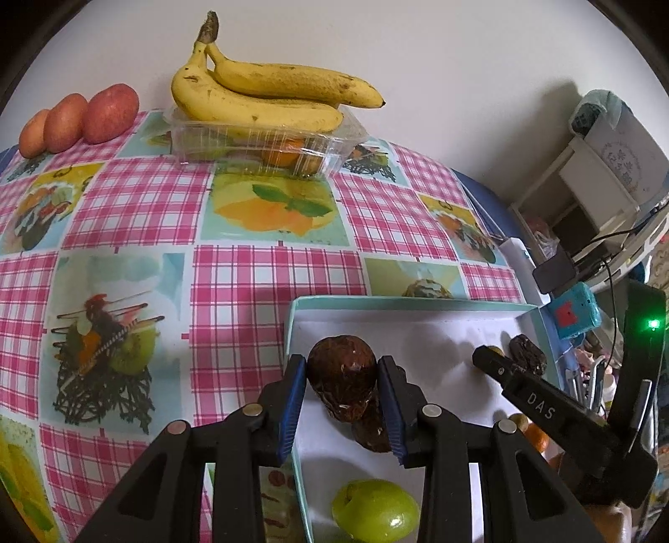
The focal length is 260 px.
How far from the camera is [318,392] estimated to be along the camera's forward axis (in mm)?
116

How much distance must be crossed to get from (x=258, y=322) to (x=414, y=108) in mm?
372

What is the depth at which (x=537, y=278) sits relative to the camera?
27.8 centimetres

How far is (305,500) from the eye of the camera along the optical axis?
3.37 inches

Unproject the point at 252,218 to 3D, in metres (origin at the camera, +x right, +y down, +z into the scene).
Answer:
(-0.062, -0.055, 0.175)

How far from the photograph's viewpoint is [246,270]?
0.155m

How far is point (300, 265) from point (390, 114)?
30.1cm

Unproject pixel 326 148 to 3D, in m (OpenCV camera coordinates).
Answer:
(-0.010, -0.126, 0.198)

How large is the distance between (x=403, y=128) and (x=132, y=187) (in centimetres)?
37.0

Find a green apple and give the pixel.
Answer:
(376,516)

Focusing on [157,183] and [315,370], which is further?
[157,183]

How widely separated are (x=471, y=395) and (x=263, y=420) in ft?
0.568

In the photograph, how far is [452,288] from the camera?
0.724 ft

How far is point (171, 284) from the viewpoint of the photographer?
0.133 meters

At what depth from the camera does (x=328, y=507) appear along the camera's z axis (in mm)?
104

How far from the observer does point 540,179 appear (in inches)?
15.92

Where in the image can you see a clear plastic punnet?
(268,144)

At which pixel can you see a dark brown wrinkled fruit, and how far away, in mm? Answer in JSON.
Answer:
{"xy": [342, 382], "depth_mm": 105}

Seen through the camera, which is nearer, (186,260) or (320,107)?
(186,260)
